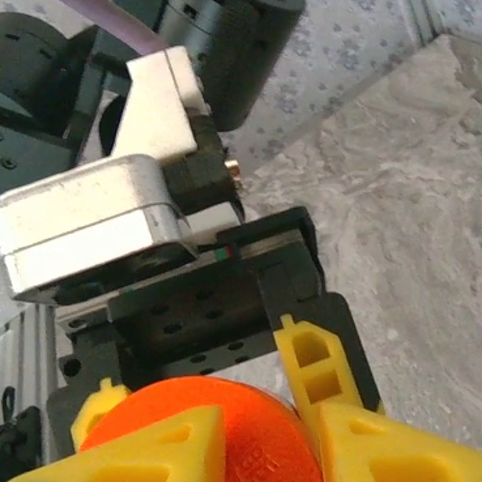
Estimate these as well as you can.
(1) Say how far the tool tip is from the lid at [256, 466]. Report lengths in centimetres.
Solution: It's 0.7 centimetres.
